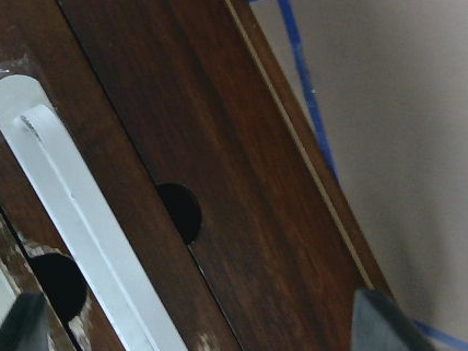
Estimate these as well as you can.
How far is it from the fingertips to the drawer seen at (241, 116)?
around 0.173 meters

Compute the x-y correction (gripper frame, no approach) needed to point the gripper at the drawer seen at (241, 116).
0.033 meters right, 0.037 meters up

